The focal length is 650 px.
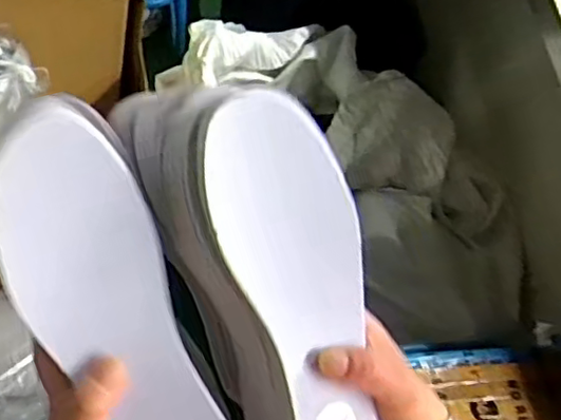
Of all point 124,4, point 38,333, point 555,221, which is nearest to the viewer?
point 38,333

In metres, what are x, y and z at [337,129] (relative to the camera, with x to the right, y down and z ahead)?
(0.100, -0.157, 1.356)

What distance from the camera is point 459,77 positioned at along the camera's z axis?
172.2 centimetres

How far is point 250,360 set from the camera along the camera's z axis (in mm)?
367

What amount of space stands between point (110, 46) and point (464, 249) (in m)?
0.752

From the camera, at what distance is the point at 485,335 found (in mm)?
1202

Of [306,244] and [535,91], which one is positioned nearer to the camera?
[306,244]

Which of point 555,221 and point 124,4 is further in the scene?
point 555,221

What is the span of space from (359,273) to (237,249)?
7.2 centimetres

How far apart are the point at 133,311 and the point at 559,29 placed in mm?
919

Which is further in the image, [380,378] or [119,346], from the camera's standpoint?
[380,378]

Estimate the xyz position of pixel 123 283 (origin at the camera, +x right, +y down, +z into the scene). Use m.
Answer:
(-0.080, 0.037, 0.315)

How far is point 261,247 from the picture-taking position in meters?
0.340

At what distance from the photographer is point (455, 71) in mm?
1726

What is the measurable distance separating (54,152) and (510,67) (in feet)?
4.291

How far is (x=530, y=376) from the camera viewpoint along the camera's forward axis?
0.958 metres

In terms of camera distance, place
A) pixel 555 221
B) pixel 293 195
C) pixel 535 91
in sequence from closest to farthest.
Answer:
pixel 293 195, pixel 555 221, pixel 535 91

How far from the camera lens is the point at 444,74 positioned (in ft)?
5.860

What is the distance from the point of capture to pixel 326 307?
35.7 centimetres

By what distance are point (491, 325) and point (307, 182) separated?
95.5 cm

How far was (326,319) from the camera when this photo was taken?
35.7cm

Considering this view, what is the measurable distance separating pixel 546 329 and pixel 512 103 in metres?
0.577

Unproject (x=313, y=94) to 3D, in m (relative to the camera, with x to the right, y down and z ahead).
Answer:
(0.057, -0.246, 1.467)
